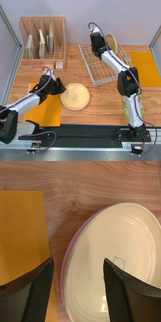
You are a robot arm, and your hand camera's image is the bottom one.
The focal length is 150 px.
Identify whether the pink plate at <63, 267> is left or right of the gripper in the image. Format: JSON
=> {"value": "left"}
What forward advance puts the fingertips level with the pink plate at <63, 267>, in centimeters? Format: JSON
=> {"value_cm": 0.6}
